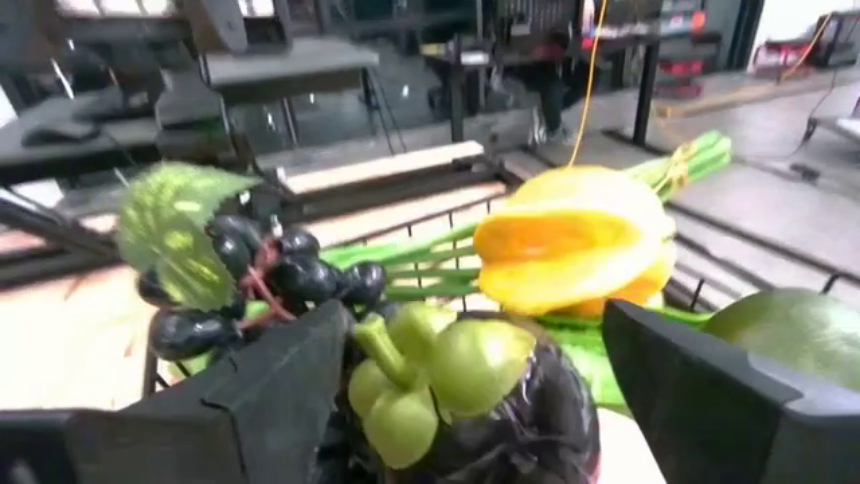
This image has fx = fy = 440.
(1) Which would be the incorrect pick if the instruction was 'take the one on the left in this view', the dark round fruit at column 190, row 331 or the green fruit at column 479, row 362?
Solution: The green fruit.
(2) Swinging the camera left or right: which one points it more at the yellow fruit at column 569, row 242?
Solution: Right.
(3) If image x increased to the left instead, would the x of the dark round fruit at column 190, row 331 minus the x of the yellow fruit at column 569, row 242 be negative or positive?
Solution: Positive.
